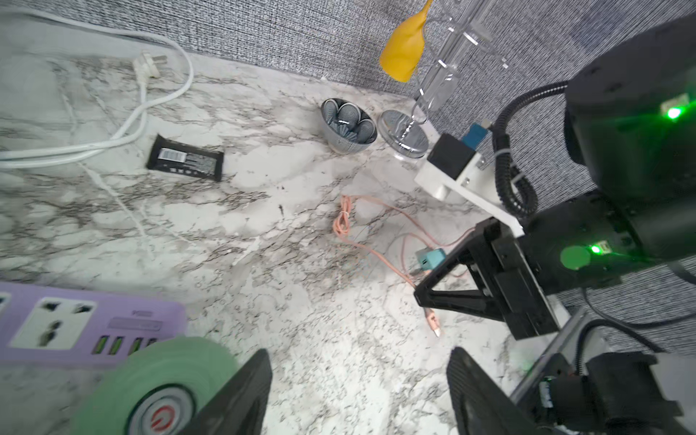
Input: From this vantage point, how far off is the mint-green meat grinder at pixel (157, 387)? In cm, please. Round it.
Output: 13 centimeters.
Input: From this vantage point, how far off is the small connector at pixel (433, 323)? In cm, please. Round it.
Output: 36 centimeters.
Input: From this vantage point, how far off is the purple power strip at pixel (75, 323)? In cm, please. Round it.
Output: 18 centimeters.
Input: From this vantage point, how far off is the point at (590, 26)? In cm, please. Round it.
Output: 50 centimeters.
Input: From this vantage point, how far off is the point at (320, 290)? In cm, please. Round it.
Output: 31 centimeters.
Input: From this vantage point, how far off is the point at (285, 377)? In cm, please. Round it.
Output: 25 centimeters.
